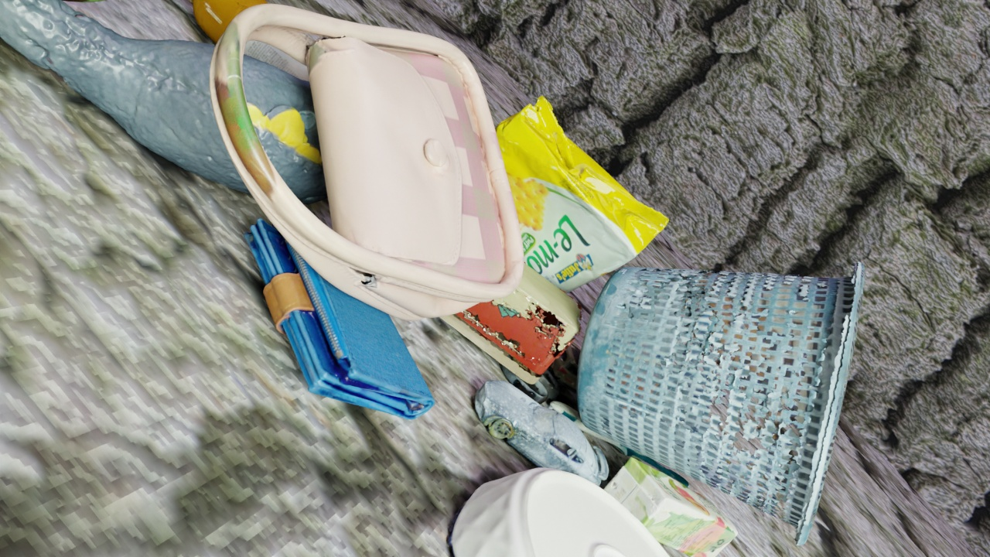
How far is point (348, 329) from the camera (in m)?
0.432
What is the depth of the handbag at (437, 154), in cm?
43.7
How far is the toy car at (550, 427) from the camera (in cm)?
54.9
